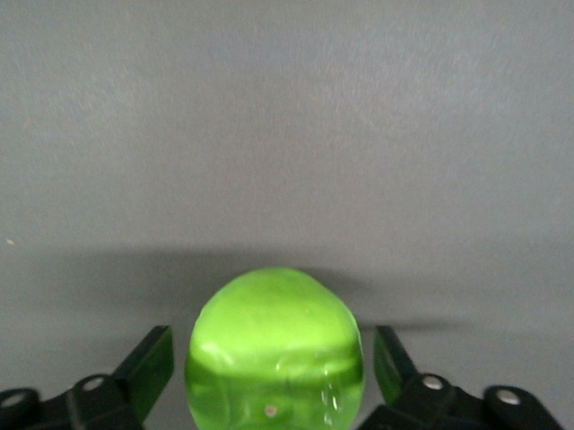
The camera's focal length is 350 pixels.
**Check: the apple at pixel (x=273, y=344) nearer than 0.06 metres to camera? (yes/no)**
No.

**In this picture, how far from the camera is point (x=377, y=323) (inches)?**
Approximately 7.4 inches.

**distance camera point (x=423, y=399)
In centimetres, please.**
Approximately 9.8 centimetres.

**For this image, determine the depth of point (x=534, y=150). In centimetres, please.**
Approximately 17.8 centimetres.

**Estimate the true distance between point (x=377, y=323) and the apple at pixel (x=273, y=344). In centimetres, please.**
Approximately 9.0 centimetres.

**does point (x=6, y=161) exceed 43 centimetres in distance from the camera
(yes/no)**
No.

